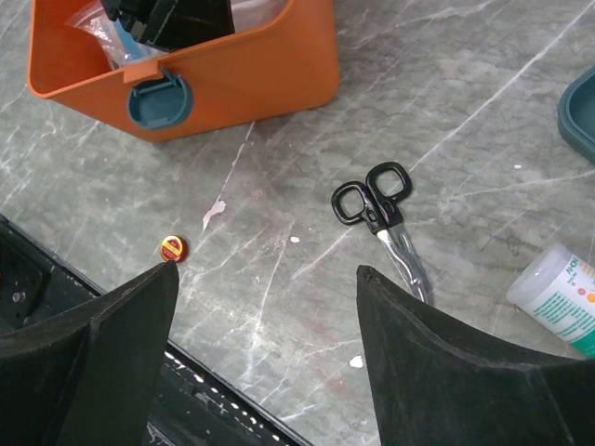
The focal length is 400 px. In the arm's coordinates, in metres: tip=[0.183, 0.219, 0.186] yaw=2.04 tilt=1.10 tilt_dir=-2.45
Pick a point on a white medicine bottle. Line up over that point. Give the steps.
White medicine bottle: at (585, 301)
Going straight down, the gripper lands at: (366, 283)
Offset right in the picture ≈ 0.128 m
Offset up in the picture ≈ -0.012 m
Picture right, in the arm's axes = (cos(yaw), sin(yaw)) = (cos(2.04), sin(2.04)) = (-0.452, 0.892)
Picture up, in the arm's axes = (-sin(yaw), cos(yaw)) = (-0.892, -0.452)
Move = offset right × picture right + offset up × picture up = 0.128 × (-0.452, 0.892) + (-0.012) × (-0.892, -0.452) = (-0.047, 0.120) m
Target = tip + move = (0.183, 0.219) + (-0.047, 0.120) = (0.136, 0.339) m
Distance to move = √((-0.047)² + 0.120²) = 0.129 m
Already lined up (within 0.02 m)? 0.129 ≥ 0.02, so no
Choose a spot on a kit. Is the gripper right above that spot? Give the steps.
Kit: at (250, 74)
Going straight down, the gripper lands at: (366, 283)
Offset right in the picture ≈ -0.055 m
Offset up in the picture ≈ 0.140 m
Picture right, in the arm's axes = (cos(yaw), sin(yaw)) = (cos(2.04), sin(2.04)) = (-0.452, 0.892)
Picture up, in the arm's axes = (-sin(yaw), cos(yaw)) = (-0.892, -0.452)
Move = offset right × picture right + offset up × picture up = -0.055 × (-0.452, 0.892) + 0.140 × (-0.892, -0.452) = (-0.100, -0.112) m
Target = tip + move = (0.183, 0.219) + (-0.100, -0.112) = (0.083, 0.107) m
Distance to move = √((-0.100)² + (-0.112)²) = 0.150 m
Lined up (within 0.02 m)? 0.150 ≥ 0.02, so no
